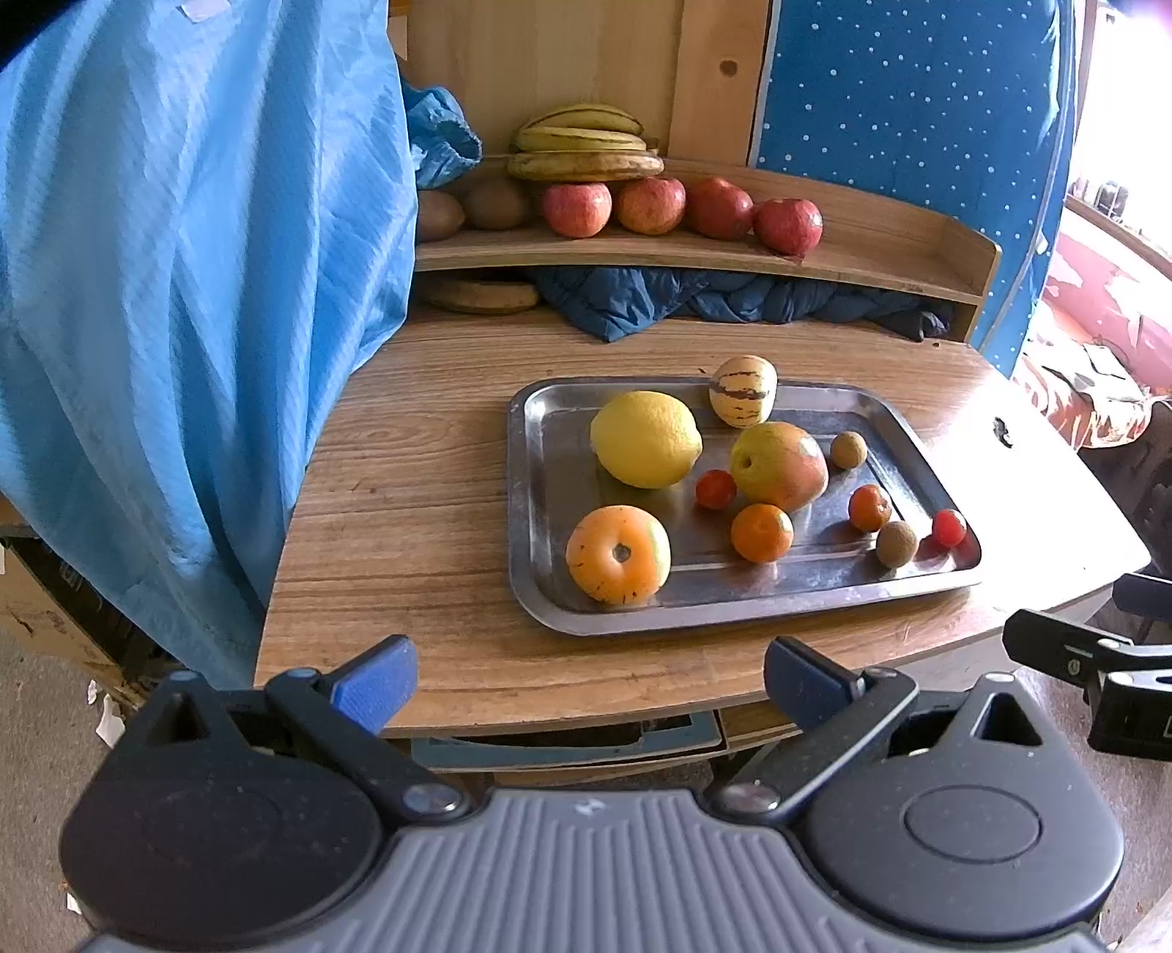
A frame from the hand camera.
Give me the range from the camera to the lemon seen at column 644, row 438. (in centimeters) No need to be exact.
29 cm
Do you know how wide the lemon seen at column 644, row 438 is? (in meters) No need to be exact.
0.06 m
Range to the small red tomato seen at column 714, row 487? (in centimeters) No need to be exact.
30 cm
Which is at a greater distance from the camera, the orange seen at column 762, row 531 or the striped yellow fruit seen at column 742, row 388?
The striped yellow fruit
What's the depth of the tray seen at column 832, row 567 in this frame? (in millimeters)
283 mm
